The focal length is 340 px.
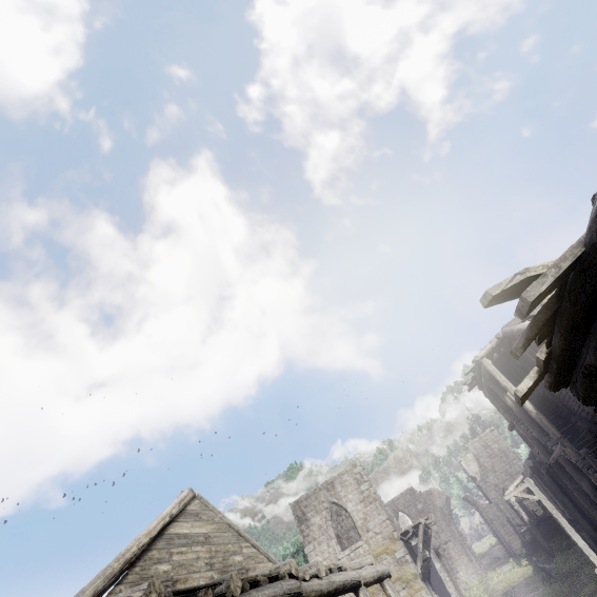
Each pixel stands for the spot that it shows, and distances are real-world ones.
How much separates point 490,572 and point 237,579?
38581 millimetres

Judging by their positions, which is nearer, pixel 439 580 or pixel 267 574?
pixel 267 574

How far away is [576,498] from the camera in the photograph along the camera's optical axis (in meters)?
19.6

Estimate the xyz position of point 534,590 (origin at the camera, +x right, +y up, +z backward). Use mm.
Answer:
(15621, -19246, -22376)

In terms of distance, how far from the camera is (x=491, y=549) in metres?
48.7

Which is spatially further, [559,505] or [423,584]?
[559,505]

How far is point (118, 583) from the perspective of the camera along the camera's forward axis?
8407 mm

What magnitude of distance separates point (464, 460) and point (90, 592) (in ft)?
169

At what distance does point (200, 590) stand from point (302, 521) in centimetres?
2000

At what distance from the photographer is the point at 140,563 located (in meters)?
9.11

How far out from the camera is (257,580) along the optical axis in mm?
8562

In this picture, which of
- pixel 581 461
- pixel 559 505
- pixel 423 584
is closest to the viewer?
pixel 581 461

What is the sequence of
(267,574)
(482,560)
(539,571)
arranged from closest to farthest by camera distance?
(267,574), (539,571), (482,560)

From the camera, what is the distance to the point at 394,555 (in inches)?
843

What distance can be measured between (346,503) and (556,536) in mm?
24013

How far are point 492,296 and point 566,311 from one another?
1210mm

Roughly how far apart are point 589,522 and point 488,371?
10.2 meters

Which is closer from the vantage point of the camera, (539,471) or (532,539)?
(539,471)

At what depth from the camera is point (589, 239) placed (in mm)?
3256

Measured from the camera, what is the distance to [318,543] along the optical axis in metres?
23.4

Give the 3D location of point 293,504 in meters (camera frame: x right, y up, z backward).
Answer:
(-0.34, -15.31, -25.42)

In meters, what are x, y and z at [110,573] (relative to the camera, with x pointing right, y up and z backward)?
(-4.46, -6.52, -8.27)

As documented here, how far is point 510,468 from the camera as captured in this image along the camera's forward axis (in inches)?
1601
